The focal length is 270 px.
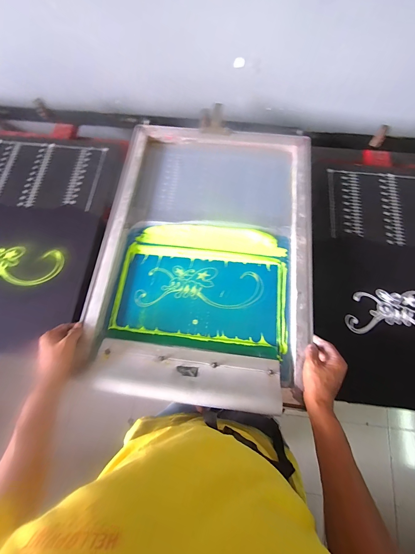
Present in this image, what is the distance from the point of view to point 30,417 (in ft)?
1.39

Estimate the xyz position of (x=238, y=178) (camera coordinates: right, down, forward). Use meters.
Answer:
(0.082, -0.261, 0.708)

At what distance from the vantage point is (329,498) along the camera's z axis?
1.273 ft

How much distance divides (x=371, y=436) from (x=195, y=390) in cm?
115.4

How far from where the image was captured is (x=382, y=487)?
44.61 inches

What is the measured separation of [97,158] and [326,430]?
32.82 inches

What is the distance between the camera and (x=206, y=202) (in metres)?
0.70

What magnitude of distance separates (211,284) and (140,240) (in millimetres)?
202

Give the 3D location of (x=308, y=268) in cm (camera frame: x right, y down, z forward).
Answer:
(21.9, -1.8, 57.8)

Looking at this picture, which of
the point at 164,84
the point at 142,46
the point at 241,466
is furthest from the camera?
the point at 164,84

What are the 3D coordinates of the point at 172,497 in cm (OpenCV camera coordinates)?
(-3.7, 23.5, 28.5)

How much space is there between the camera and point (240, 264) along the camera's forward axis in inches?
24.18

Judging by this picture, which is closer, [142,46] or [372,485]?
[142,46]

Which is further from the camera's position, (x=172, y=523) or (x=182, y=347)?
(x=182, y=347)

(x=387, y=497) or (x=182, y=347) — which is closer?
(x=182, y=347)

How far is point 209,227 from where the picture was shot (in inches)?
25.27

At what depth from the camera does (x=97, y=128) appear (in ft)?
2.84

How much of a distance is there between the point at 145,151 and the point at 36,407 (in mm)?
612

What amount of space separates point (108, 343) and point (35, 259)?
30.9 centimetres

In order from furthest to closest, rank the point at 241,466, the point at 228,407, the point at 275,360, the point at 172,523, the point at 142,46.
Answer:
the point at 142,46, the point at 275,360, the point at 228,407, the point at 241,466, the point at 172,523

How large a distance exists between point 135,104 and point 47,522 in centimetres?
101.5

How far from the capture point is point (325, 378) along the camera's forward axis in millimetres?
448

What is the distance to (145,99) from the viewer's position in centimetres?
86.4
